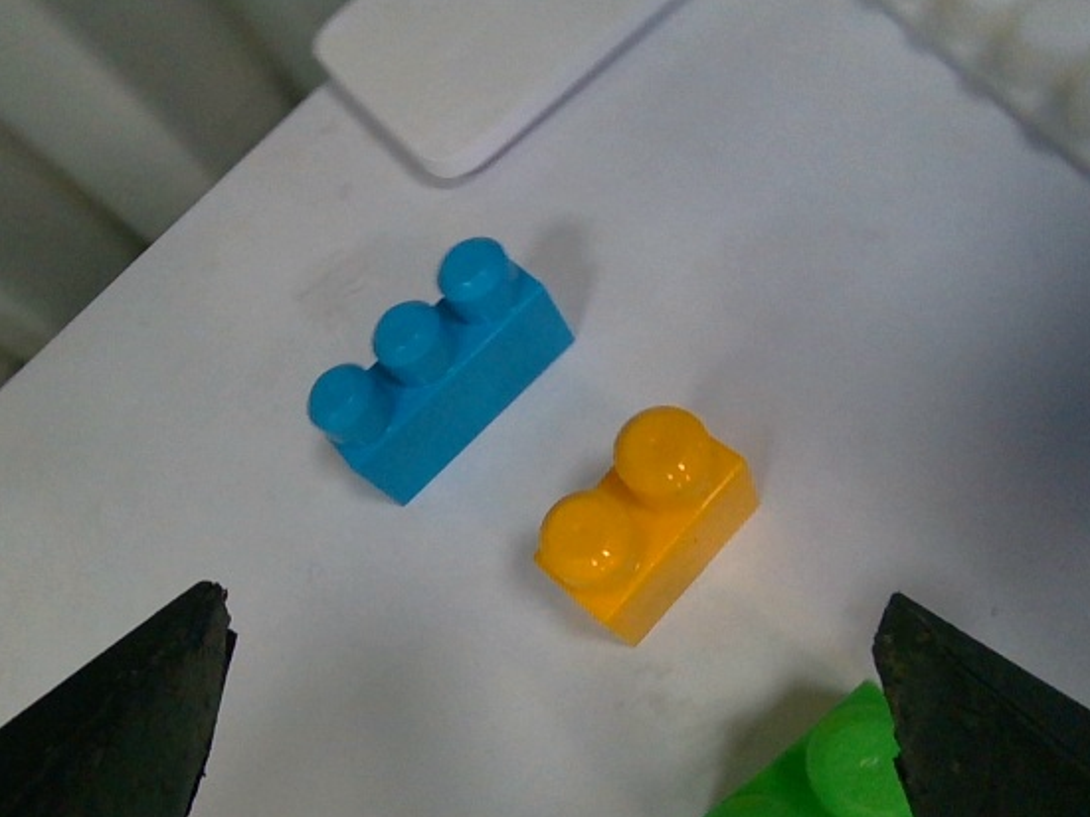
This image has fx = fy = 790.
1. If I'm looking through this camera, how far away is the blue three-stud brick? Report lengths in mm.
Approximately 293 mm.
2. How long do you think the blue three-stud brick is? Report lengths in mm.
Approximately 97 mm.
